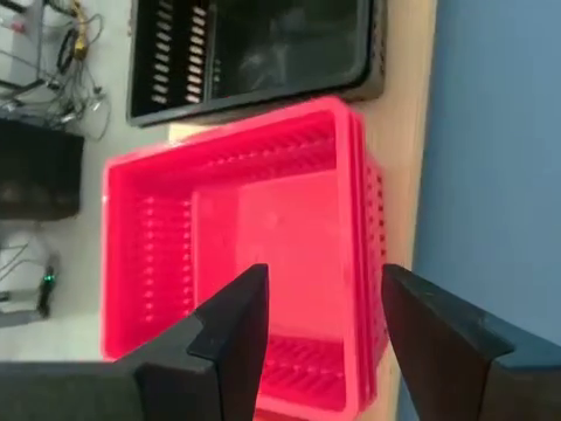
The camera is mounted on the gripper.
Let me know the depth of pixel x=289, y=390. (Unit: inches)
6.4 inches
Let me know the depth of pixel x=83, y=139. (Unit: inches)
80.5 inches
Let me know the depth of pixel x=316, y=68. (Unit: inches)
9.1 inches
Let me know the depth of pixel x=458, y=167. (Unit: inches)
8.6 inches
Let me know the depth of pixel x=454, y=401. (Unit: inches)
2.6 inches
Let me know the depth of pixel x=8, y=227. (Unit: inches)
88.9 inches
